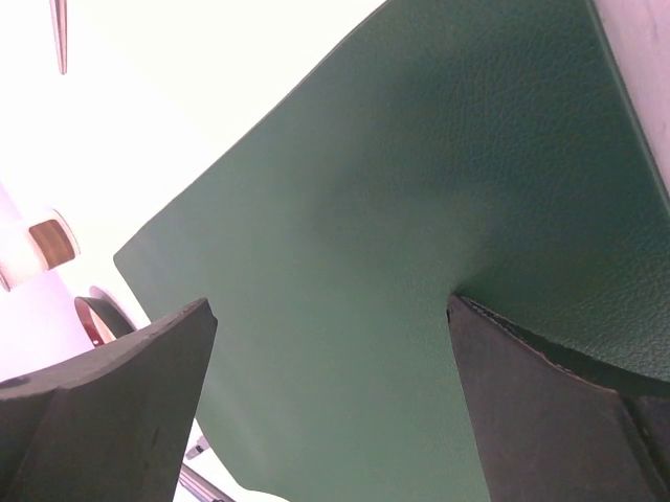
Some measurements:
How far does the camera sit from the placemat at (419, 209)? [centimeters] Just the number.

14.1

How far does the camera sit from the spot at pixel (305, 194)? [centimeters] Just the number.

17.7

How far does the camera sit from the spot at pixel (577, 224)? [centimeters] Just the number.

10.9

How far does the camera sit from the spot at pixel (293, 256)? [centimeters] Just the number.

20.4

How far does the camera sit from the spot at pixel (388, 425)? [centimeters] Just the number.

21.0

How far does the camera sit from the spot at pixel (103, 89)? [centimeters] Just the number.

26.1

